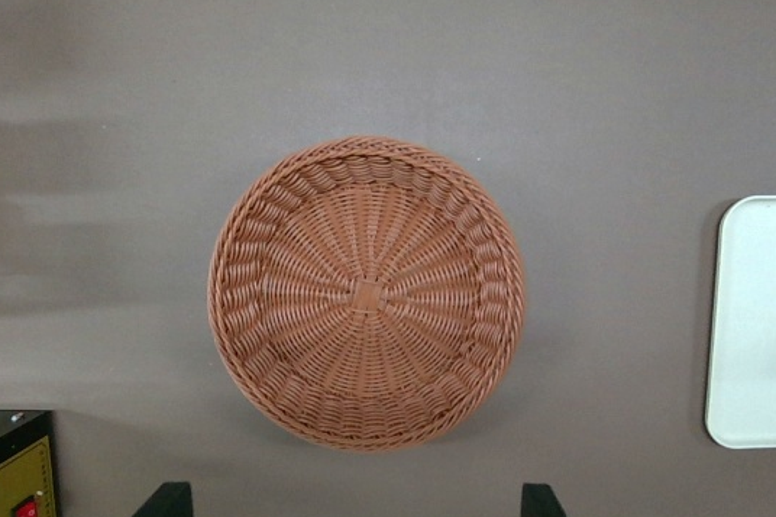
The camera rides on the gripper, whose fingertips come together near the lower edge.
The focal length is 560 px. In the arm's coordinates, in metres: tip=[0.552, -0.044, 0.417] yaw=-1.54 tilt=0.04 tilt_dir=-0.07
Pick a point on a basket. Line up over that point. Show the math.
Basket: at (367, 293)
Where the gripper would land: (387, 312)
Gap right in the image: about -0.020 m
Gap up in the image: about 0.020 m
Image right, in the arm's axes = (cos(yaw), sin(yaw)) = (cos(-1.54), sin(-1.54)) = (0.031, -1.000)
Image up, in the arm's axes = (-sin(yaw), cos(yaw)) = (1.000, 0.031)
Move = gap right * image right + gap up * image up = -0.020 * (0.031, -1.000) + 0.020 * (1.000, 0.031) = (0.019, 0.021) m
Target = tip + move = (0.552, -0.044) + (0.019, 0.021) = (0.571, -0.023) m
Length of the move = sqrt(0.019^2 + 0.021^2) = 0.028 m
Lined up before the move (within 0.02 m)? 0.028 >= 0.02, so no
